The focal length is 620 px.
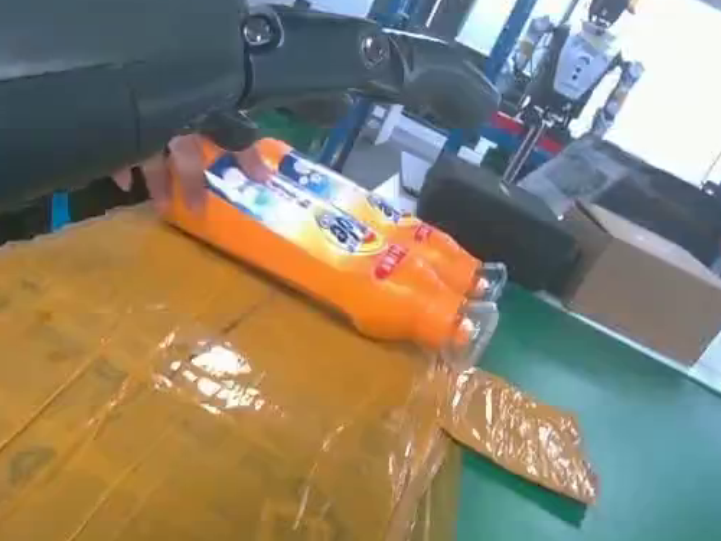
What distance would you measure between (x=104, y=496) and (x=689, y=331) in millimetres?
843

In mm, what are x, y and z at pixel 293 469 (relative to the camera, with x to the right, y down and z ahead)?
(-37, 110, 341)

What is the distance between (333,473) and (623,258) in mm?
655

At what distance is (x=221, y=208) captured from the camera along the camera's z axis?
1.707 feet

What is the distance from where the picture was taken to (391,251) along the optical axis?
1.772ft

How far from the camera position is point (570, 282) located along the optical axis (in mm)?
914

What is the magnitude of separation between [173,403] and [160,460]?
0.152 ft

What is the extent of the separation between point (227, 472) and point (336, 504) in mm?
62

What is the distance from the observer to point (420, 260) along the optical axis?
1.818 ft

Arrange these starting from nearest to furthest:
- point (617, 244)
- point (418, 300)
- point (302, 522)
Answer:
point (302, 522) → point (418, 300) → point (617, 244)

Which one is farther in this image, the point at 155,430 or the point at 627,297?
the point at 627,297

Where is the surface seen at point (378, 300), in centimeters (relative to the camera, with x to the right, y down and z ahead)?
(1.4, 2.5, 50.7)

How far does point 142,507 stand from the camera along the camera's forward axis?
272 millimetres

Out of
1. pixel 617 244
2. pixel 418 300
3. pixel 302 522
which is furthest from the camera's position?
pixel 617 244

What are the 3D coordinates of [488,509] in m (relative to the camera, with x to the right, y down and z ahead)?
(0.082, 0.154, 0.397)

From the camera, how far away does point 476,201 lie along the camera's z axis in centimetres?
88.0

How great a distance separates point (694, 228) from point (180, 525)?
78.49 inches

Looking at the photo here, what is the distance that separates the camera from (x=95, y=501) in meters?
0.26

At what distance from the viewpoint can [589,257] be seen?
895 millimetres

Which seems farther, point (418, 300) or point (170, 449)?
point (418, 300)

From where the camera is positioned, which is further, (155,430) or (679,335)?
(679,335)

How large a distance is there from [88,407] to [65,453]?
0.04 m

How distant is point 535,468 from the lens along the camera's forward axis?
0.46 m
